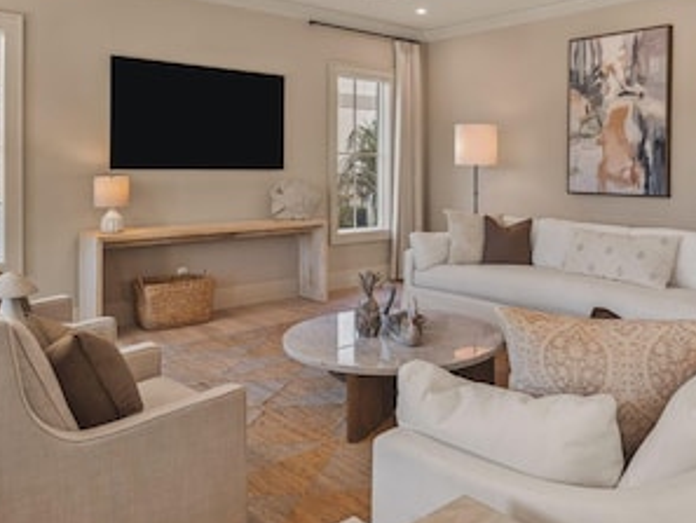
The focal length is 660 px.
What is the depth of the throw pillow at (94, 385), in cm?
191.2
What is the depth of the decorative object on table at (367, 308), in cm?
332.7
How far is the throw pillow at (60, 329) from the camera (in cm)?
198.6
